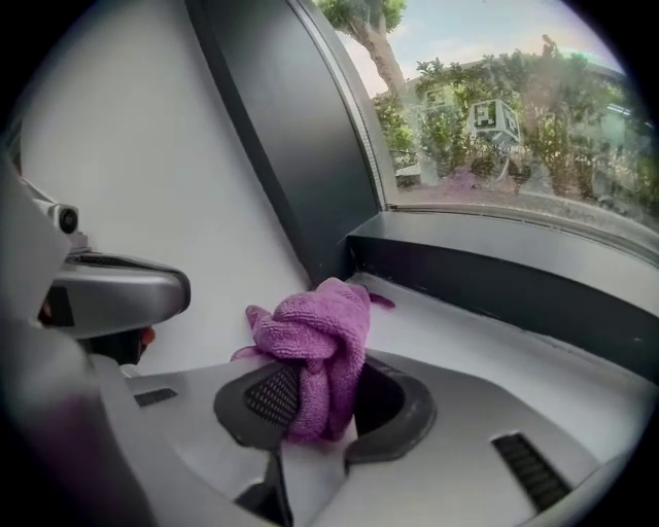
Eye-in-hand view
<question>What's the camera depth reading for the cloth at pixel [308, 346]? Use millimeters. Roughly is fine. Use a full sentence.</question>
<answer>From where the picture was taken, the cloth at pixel [308, 346] is about 72 millimeters away.</answer>
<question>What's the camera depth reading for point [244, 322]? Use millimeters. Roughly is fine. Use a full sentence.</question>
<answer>From where the picture was taken, point [244, 322] is about 167 millimeters away.</answer>
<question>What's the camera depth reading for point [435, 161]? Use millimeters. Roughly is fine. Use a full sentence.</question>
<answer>From where the picture was taken, point [435, 161] is about 135 millimeters away.</answer>
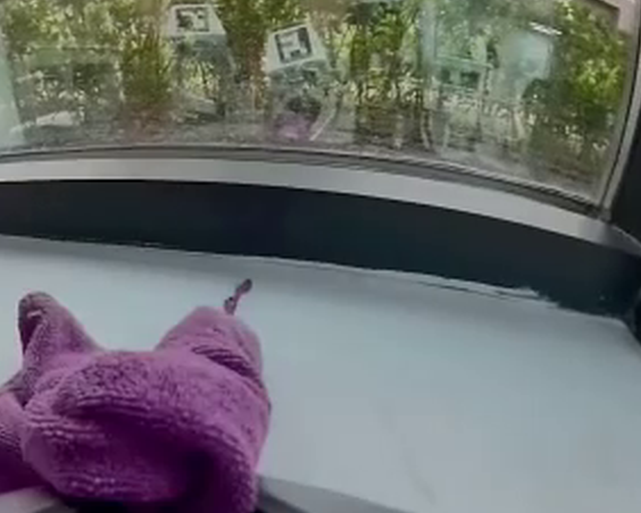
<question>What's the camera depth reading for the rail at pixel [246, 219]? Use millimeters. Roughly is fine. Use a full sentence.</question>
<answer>From where the picture was taken, the rail at pixel [246, 219] is about 225 millimeters away.</answer>
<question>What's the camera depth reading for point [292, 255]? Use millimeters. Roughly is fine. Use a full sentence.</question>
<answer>From where the picture was taken, point [292, 255] is about 238 millimeters away.</answer>
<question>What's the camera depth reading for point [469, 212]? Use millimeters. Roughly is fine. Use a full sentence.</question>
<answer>From where the picture was taken, point [469, 212] is about 227 millimeters away.</answer>
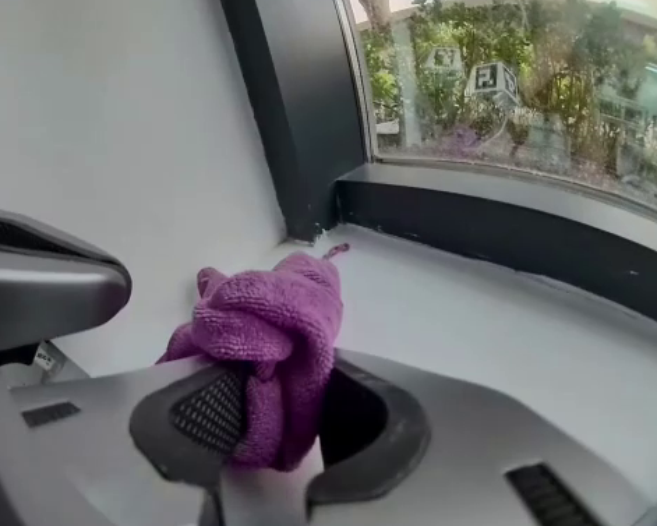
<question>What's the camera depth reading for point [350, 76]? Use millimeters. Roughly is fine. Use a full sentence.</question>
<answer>From where the picture was taken, point [350, 76] is about 182 millimeters away.</answer>
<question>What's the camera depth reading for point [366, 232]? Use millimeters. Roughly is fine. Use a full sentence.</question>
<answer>From where the picture was taken, point [366, 232] is about 222 millimeters away.</answer>
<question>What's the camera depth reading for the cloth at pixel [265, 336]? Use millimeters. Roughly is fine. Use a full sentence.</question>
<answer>From where the picture was taken, the cloth at pixel [265, 336] is about 75 millimeters away.</answer>
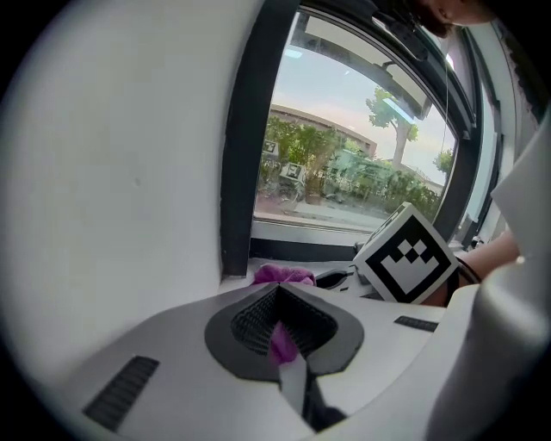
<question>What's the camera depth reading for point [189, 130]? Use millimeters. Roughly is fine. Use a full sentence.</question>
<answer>From where the picture was taken, point [189, 130] is about 65 millimeters away.</answer>
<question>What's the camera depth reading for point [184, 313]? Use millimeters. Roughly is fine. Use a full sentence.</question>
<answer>From where the picture was taken, point [184, 313] is about 55 millimeters away.</answer>
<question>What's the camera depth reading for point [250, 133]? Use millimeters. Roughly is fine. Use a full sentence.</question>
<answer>From where the picture was taken, point [250, 133] is about 127 millimeters away.</answer>
